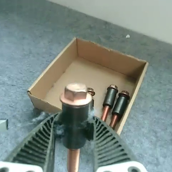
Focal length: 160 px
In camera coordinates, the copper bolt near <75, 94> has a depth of 10.1cm.
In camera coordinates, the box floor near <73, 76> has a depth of 32.7cm.
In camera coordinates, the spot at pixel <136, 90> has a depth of 25.0cm.
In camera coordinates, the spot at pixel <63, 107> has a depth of 10.6cm.
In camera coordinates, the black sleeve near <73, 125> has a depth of 10.7cm.
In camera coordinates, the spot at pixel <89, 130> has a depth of 11.2cm.
